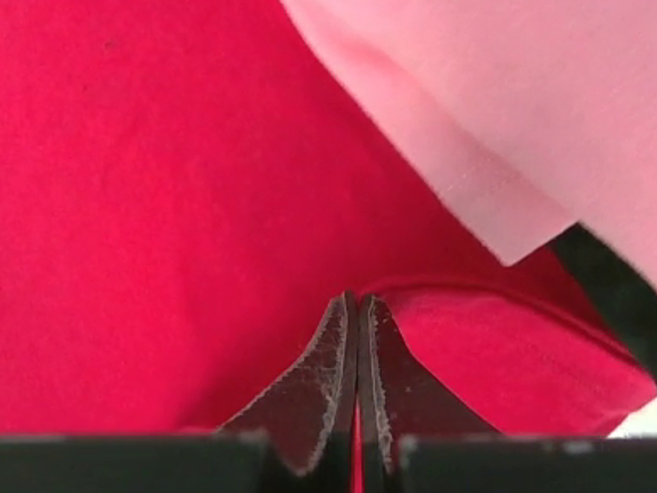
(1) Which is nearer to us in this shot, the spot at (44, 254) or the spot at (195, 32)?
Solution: spot at (195, 32)
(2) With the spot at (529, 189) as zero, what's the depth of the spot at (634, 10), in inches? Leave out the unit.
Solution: -1.0
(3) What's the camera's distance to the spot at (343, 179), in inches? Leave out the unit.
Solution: 9.3
